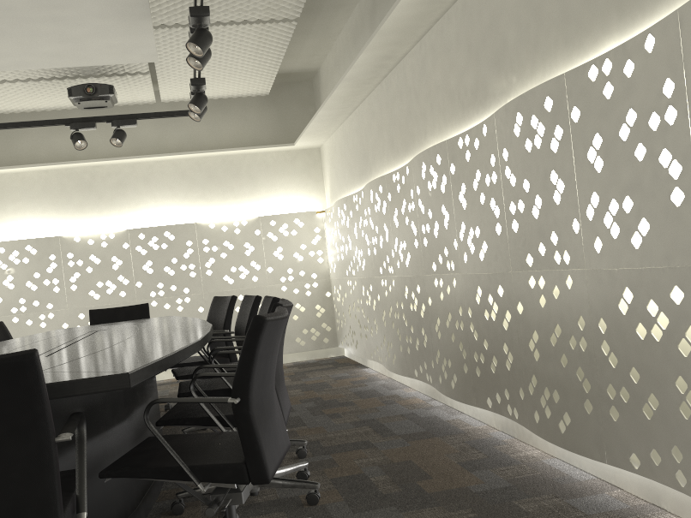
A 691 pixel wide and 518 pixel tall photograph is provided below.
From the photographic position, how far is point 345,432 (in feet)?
12.8

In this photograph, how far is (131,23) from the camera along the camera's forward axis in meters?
3.73

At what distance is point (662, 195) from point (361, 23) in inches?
143

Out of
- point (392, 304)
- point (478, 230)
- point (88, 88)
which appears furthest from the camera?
point (88, 88)

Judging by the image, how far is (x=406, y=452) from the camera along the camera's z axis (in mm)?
3368

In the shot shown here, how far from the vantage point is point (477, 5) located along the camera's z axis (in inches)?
131

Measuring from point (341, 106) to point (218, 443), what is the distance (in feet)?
12.4

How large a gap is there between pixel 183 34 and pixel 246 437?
3.70m

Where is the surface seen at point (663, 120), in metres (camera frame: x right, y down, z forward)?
(0.85, -0.37, 2.04)

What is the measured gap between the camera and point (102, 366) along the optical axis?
6.85ft

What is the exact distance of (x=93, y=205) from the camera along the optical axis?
692 centimetres

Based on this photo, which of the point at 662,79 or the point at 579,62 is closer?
the point at 662,79

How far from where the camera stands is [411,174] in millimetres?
4305

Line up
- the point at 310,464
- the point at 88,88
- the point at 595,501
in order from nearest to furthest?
the point at 595,501
the point at 310,464
the point at 88,88

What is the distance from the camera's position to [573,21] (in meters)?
2.57

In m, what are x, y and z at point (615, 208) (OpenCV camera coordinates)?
(0.86, -0.16, 2.44)

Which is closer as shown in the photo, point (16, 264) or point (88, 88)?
point (88, 88)

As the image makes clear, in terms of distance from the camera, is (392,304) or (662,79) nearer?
(662,79)

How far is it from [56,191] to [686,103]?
6027 millimetres

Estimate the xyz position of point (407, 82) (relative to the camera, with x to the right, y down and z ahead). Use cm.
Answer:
(36, -102, 442)

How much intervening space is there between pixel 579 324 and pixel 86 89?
13.8ft

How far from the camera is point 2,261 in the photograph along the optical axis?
6.62 meters

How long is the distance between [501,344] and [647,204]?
1271 mm
